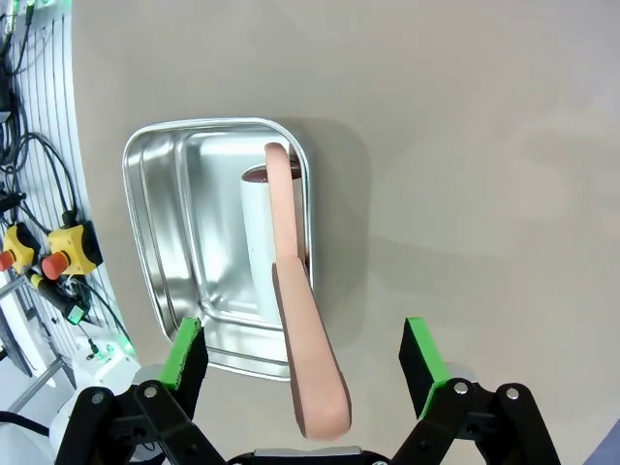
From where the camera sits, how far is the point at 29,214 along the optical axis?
0.551 m

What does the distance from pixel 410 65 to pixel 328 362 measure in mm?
176

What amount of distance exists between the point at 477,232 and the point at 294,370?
166 mm

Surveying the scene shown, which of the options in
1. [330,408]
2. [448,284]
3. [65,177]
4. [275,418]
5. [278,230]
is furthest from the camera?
[65,177]

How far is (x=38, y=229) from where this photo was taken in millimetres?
566

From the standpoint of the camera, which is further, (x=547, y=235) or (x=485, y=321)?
(x=485, y=321)

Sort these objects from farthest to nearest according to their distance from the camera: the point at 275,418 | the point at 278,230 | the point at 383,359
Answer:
the point at 275,418
the point at 383,359
the point at 278,230

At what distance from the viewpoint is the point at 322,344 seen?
128 millimetres

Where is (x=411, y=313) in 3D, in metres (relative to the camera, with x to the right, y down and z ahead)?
(0.077, 0.057, 0.260)

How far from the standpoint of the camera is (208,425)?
40.0 centimetres

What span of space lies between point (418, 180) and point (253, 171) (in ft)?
0.346

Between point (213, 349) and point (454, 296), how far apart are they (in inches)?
7.63

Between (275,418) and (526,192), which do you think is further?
(275,418)

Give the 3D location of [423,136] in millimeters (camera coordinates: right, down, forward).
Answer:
(71, -65, 208)

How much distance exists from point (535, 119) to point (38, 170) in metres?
0.723

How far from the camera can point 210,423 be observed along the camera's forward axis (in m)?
0.397

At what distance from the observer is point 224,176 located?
25.3cm

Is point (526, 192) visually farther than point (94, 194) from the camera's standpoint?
No

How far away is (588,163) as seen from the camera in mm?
181

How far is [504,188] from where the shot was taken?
0.677 feet

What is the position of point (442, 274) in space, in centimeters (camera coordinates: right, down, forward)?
(9.5, 2.6, 24.1)

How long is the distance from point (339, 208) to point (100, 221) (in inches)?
9.35

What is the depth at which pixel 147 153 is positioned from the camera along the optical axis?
216mm
